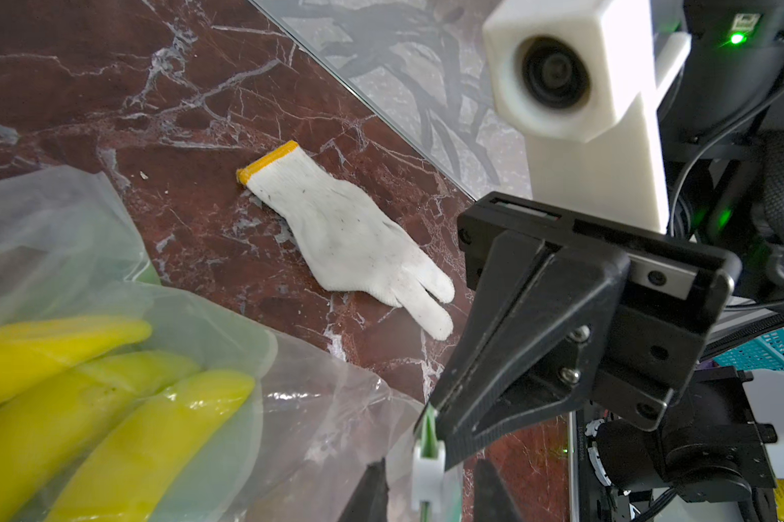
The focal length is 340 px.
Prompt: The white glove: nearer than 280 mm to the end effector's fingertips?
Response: Yes

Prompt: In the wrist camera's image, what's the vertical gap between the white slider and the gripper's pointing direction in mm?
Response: Shift 2 mm up to line up.

